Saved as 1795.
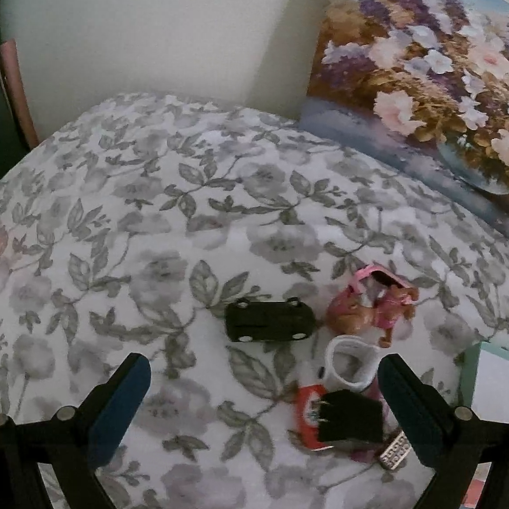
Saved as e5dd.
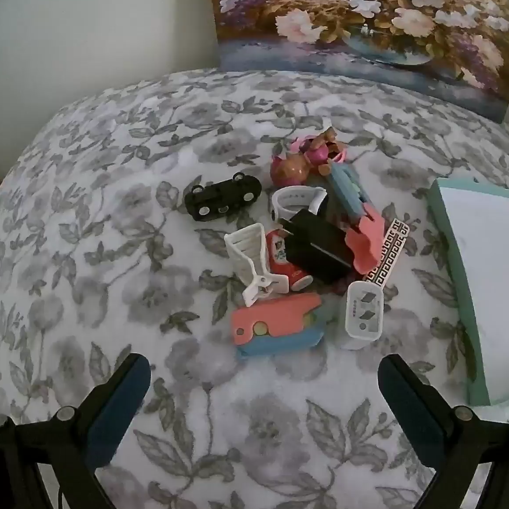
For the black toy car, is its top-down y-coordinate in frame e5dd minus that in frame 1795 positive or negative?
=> Negative.
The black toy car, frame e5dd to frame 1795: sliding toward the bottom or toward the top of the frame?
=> Toward the bottom.
